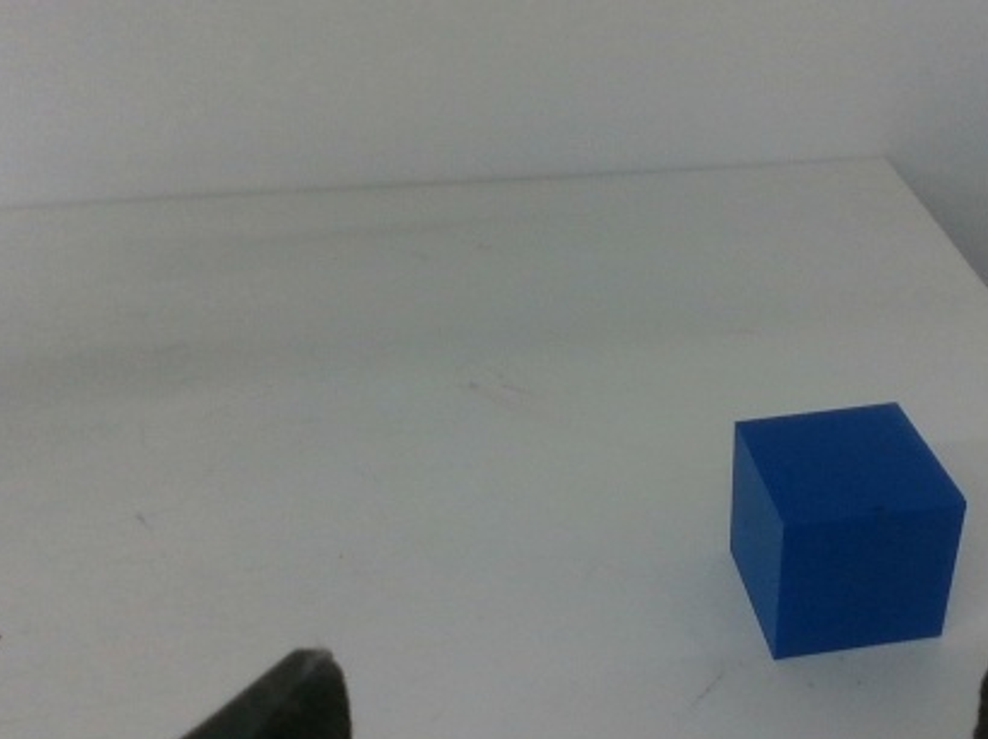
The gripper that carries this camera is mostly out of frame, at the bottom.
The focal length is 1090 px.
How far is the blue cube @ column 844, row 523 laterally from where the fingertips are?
The arm's lateral step to align the jaws with the blue cube @ column 844, row 523 is 5.5 cm to the right.
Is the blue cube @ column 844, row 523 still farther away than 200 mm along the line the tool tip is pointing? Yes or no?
No.
